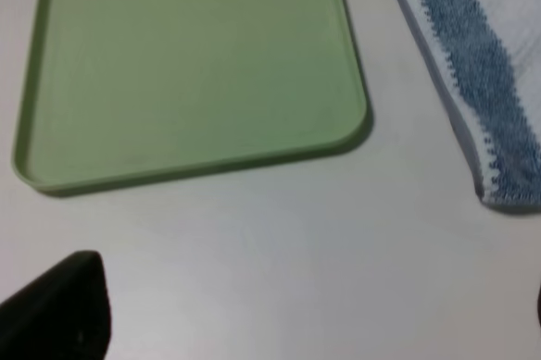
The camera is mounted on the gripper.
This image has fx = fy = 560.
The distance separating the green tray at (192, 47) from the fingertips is 37.4 cm.
